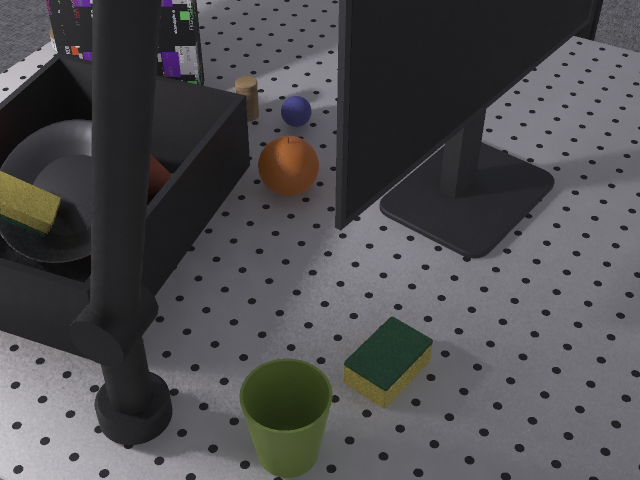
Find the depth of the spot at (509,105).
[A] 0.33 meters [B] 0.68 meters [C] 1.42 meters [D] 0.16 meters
C
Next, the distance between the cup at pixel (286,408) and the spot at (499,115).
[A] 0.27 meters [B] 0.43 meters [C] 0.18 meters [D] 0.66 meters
D
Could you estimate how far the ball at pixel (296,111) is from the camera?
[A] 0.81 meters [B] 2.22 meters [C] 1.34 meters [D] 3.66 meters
C
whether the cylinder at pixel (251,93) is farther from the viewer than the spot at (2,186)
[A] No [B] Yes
B
